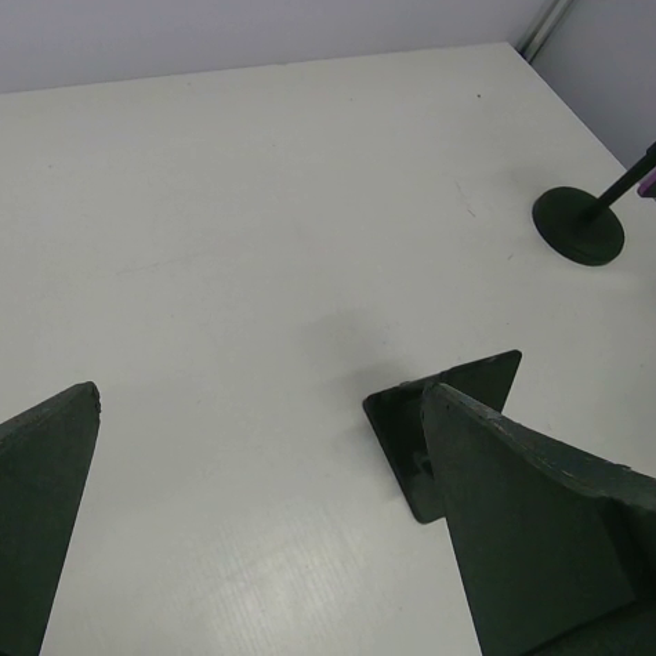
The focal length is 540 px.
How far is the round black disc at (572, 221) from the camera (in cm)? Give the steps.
True size ≈ 10.9 cm
Opposite edges: (542, 196), (615, 257)
Apparent size = √((615 − 542)² + (257 − 196)²) = 95 px
Depth = focal length × true size ÷ apparent size = 540 × 10.9 ÷ 95 = 62.0 cm
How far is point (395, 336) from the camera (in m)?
0.517
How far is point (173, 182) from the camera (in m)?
0.552
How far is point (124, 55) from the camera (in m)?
0.593
